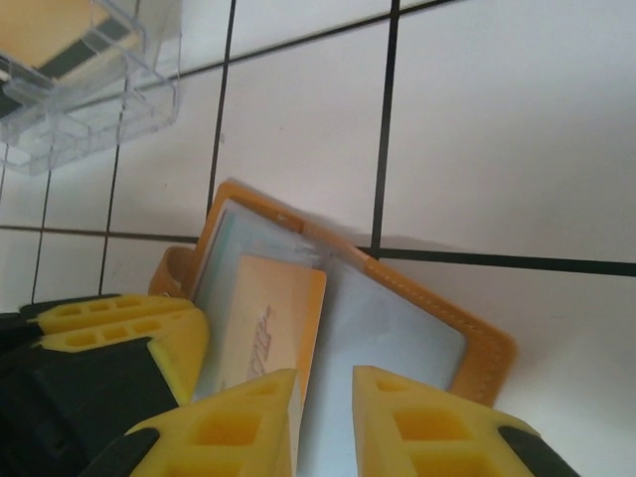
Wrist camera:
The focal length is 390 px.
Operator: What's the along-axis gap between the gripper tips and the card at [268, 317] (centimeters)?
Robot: 6.0 cm
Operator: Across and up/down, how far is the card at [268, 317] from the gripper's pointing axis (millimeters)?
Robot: left 22 mm and down 25 mm
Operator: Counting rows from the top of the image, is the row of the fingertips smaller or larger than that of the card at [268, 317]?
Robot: larger
